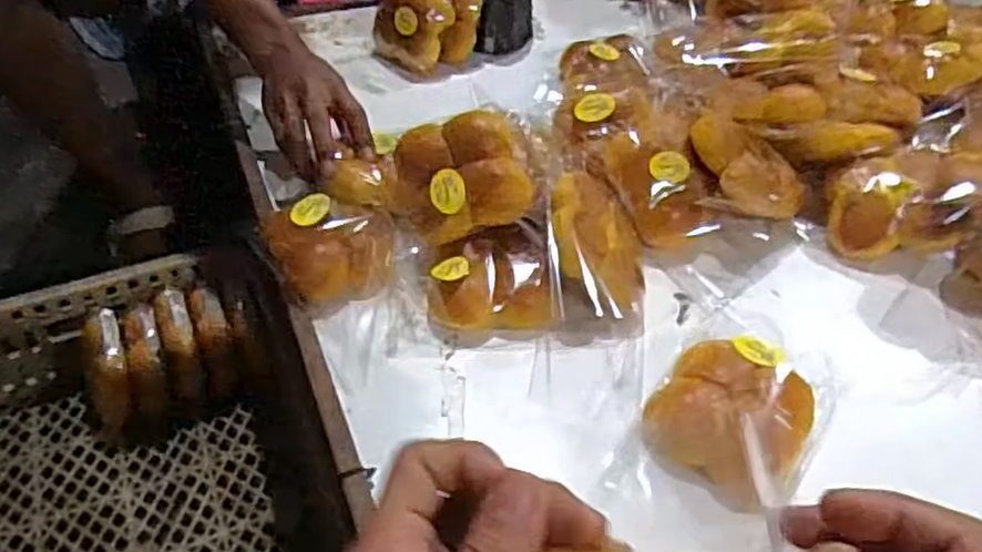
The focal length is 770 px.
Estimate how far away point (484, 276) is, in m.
0.610
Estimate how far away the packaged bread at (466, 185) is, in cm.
66.6
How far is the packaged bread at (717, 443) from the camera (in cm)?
55.4
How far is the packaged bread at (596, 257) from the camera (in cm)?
64.0
